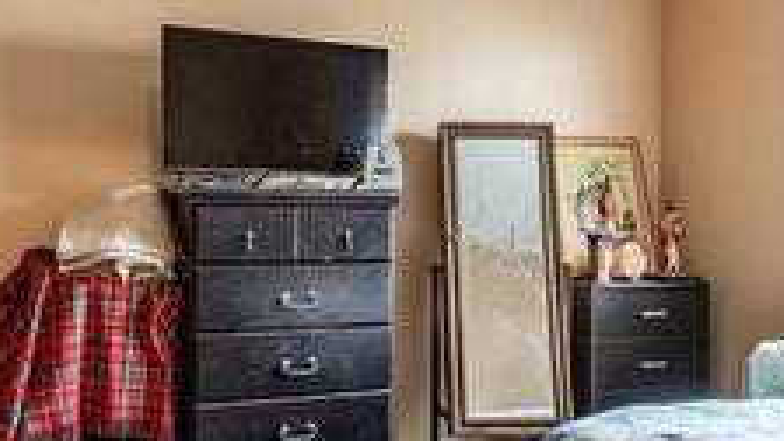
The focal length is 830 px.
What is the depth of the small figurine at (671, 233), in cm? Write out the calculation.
Edge pixels: (671, 200), (671, 275)
Actual span: about 35.1 cm
Span in pixels = 275 - 200 = 75 px
Distance = focal length * actual span / span in pixels = 830 * 35.1 / 75 = 388.4 cm
